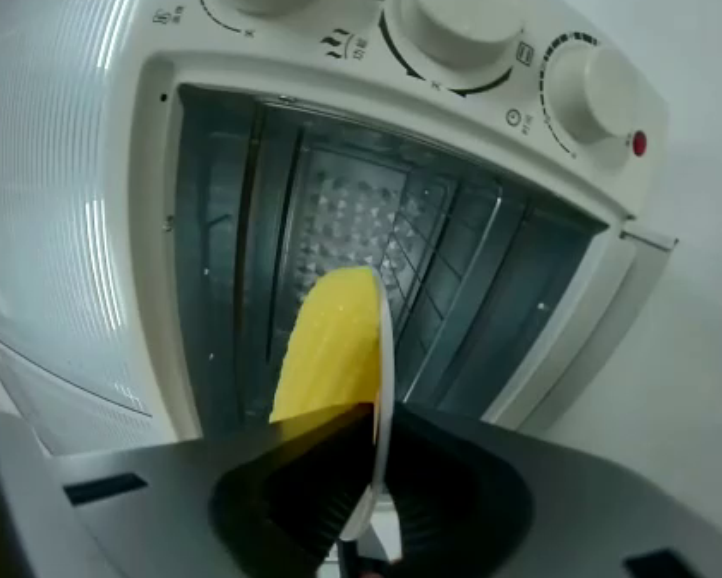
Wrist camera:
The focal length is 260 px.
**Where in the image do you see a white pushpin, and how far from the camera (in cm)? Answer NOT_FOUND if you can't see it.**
NOT_FOUND

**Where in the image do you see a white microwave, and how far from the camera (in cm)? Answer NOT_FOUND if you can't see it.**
x=338, y=67, 7.7 cm

